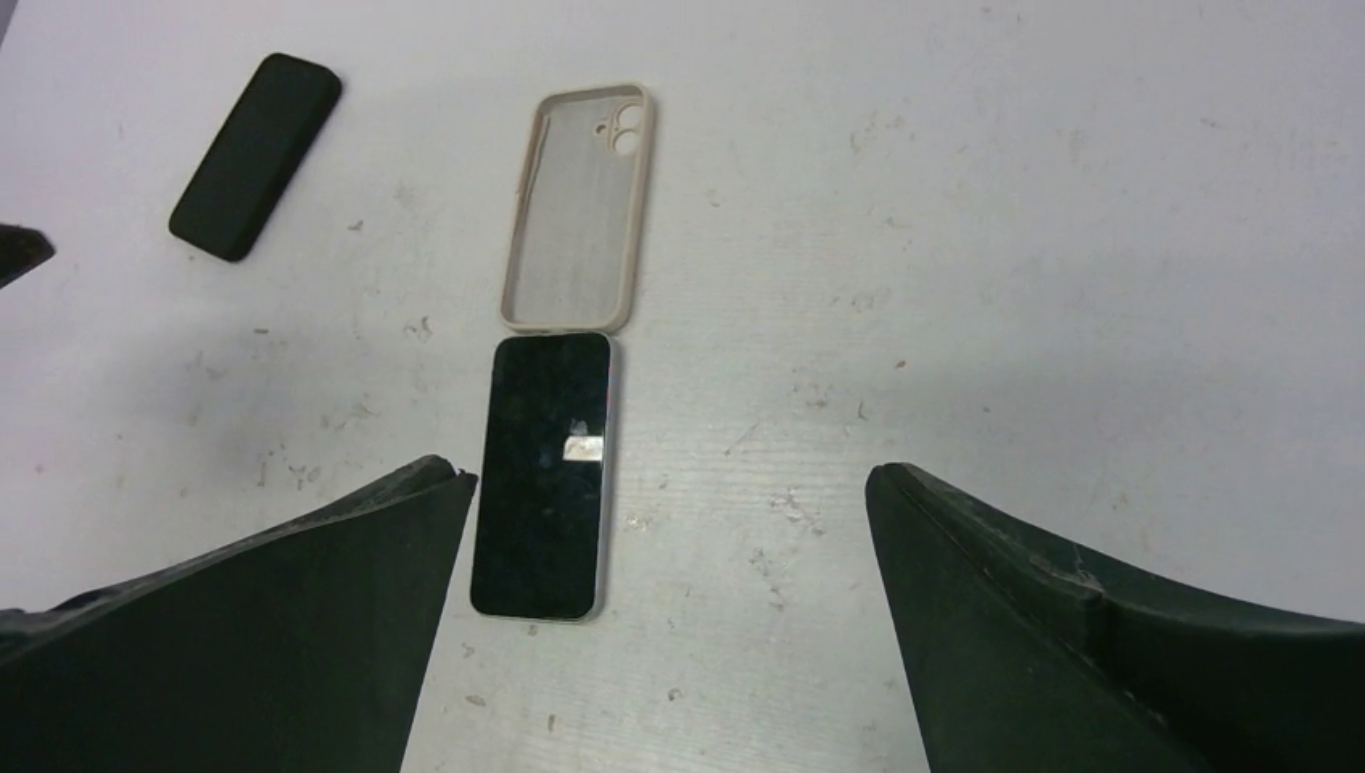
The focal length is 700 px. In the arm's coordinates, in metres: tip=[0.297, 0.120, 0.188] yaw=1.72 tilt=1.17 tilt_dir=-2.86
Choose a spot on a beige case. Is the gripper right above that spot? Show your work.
Beige case: at (585, 173)
Where the gripper would land: (790, 531)
Offset right in the image ≈ -0.109 m
Offset up in the image ≈ 0.206 m
Image right, in the arm's axes = (cos(yaw), sin(yaw)) = (cos(1.72), sin(1.72)) = (-0.149, 0.989)
Image up, in the arm's axes = (-sin(yaw), cos(yaw)) = (-0.989, -0.149)
Move = offset right × image right + offset up × image up = -0.109 × (-0.149, 0.989) + 0.206 × (-0.989, -0.149) = (-0.187, -0.138) m
New position = tip + move = (0.297, 0.120) + (-0.187, -0.138) = (0.110, -0.018) m
Distance to move = √((-0.187)² + (-0.138)²) = 0.232 m
Lined up (within 0.02 m)? 0.232 ≥ 0.02, so no
